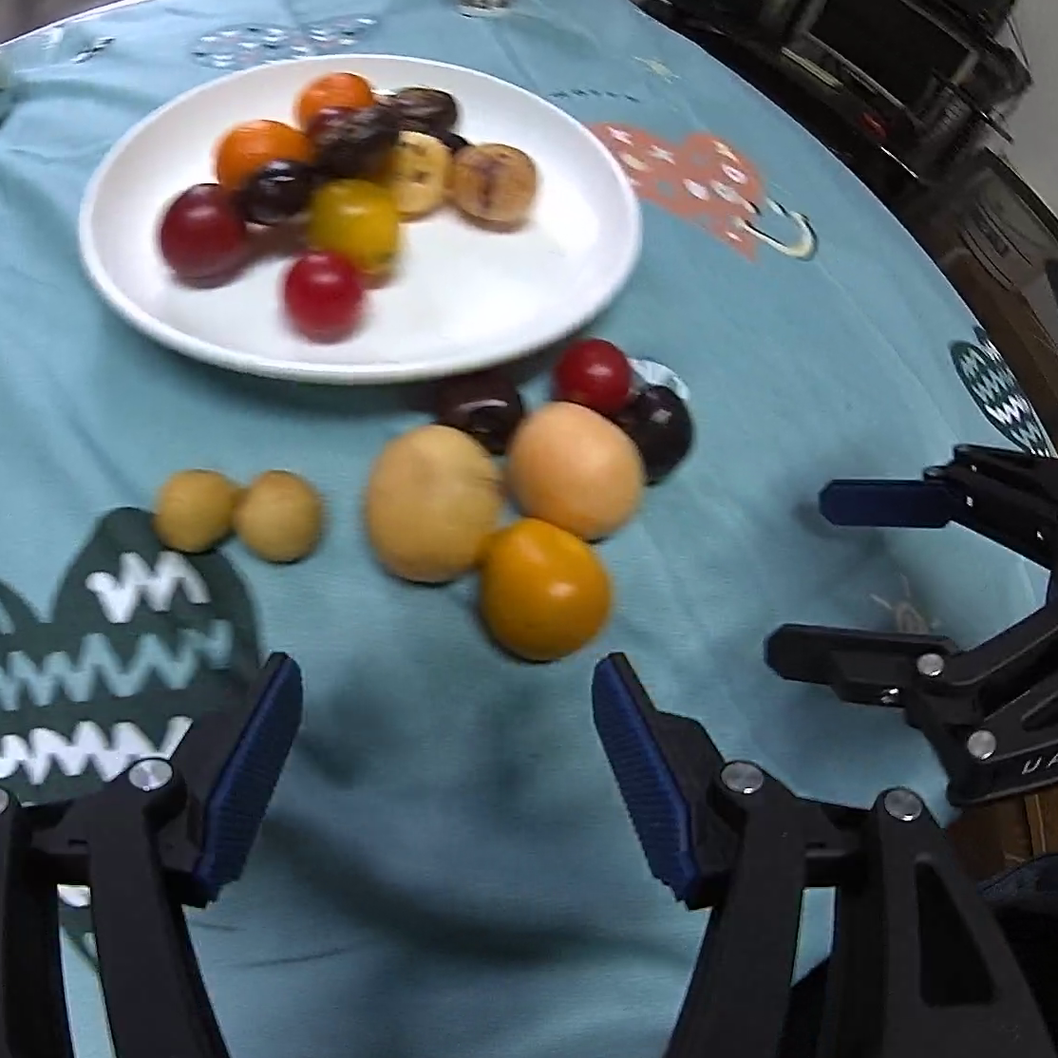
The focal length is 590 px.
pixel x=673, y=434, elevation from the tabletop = 0.9 inches
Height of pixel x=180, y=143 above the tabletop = 0.6 inches
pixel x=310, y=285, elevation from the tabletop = 1.1 inches
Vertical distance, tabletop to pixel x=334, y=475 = 0.0 inches
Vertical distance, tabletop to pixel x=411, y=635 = 0.0 inches
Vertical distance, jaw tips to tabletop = 1.7 inches
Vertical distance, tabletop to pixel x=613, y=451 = 1.3 inches
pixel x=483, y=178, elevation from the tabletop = 1.3 inches
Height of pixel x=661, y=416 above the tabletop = 1.0 inches
